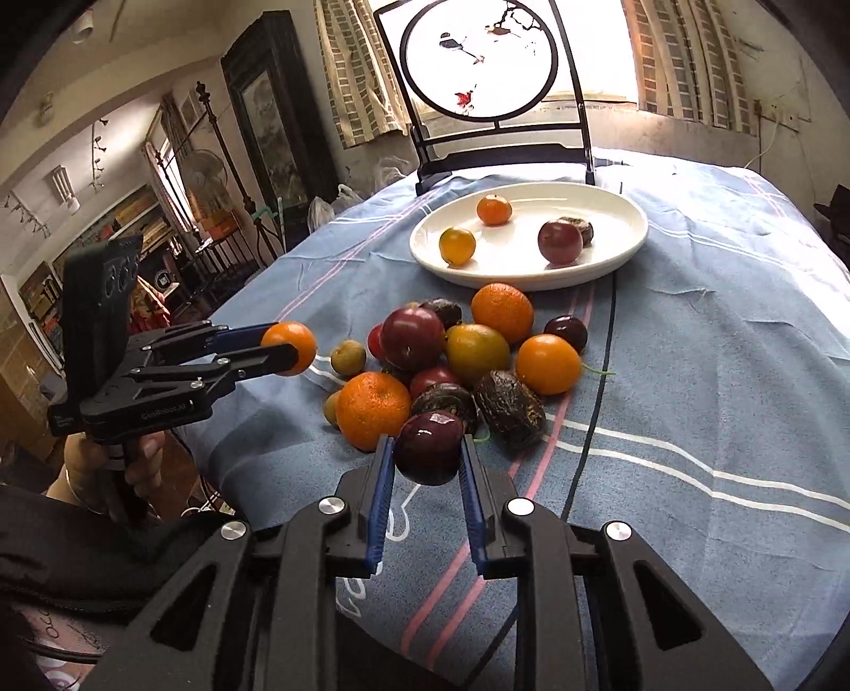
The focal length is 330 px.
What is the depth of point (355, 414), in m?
0.171
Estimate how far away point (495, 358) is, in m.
0.188
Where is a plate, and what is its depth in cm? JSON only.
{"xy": [509, 255], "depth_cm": 31.5}
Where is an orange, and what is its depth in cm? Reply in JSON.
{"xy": [373, 406], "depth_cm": 17.1}
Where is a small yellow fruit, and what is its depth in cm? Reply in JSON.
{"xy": [456, 241], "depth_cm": 30.7}
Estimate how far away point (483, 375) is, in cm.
18.9
